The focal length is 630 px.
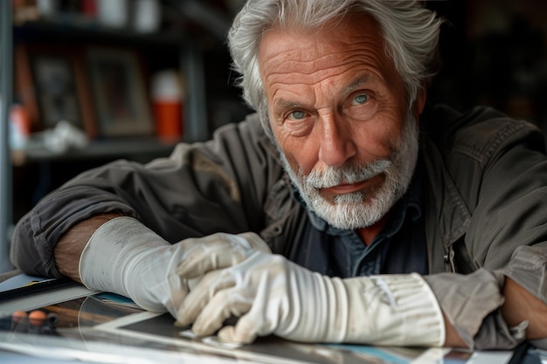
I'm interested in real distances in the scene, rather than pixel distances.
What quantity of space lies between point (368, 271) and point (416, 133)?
0.34m

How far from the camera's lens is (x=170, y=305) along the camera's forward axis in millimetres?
962

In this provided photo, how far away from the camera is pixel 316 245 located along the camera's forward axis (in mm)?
1514

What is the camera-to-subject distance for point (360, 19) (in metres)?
1.32

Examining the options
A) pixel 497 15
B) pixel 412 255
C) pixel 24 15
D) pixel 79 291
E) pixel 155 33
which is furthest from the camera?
pixel 497 15

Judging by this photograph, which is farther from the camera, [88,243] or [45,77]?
[45,77]

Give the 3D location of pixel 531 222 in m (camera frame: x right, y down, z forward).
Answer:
(0.45, 0.07, 1.10)

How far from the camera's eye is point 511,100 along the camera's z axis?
4855mm

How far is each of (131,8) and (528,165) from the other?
2750mm

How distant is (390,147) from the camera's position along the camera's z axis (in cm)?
135

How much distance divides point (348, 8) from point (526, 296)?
67cm

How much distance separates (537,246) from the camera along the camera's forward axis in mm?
1025

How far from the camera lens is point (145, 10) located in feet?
11.5

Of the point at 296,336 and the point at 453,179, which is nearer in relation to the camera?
the point at 296,336

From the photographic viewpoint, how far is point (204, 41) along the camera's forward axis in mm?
3998

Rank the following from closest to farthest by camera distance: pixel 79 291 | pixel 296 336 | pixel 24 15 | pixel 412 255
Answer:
pixel 296 336
pixel 79 291
pixel 412 255
pixel 24 15

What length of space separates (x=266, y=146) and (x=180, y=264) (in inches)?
29.6

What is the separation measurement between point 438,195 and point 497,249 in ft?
0.92

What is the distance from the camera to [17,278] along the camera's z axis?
52.8 inches

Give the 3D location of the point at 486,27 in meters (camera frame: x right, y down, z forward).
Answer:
(1.67, -1.21, 4.90)

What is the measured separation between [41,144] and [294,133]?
1934 mm

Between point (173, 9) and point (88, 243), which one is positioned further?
point (173, 9)

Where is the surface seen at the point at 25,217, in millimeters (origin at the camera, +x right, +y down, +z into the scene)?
(-540, 78, 1365)
